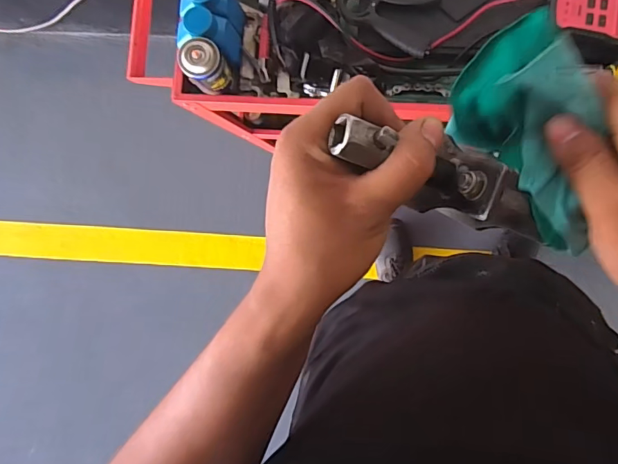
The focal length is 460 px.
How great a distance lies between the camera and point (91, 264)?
1.611 m

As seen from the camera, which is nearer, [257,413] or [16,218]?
[257,413]

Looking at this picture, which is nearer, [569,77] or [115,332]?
[569,77]

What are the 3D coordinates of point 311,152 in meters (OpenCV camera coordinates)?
(0.002, -0.040, 0.224)

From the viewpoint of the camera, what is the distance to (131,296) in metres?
1.689

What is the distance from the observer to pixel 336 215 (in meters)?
0.227

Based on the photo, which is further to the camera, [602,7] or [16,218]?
[16,218]

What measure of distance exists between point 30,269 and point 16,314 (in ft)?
0.575

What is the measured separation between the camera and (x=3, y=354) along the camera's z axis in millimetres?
1690

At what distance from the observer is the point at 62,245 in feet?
5.104

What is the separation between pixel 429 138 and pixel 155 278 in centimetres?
157.3

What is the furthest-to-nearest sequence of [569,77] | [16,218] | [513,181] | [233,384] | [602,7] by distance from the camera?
[16,218]
[602,7]
[233,384]
[513,181]
[569,77]

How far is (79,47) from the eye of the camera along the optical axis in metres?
1.487

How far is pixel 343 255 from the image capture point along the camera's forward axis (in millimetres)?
232

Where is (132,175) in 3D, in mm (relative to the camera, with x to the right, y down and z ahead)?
(-585, -202, 1649)

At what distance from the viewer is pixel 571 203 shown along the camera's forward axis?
0.775 feet

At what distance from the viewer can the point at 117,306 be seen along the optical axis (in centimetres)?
170.0

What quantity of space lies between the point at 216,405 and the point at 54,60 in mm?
1584

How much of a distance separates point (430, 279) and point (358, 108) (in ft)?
1.029

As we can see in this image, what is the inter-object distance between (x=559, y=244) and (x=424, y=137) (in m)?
0.105

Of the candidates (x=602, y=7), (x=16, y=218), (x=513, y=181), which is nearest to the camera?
(x=513, y=181)

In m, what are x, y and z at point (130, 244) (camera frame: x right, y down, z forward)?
(-0.573, 0.027, 1.630)

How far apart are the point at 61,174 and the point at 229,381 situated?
153.7cm
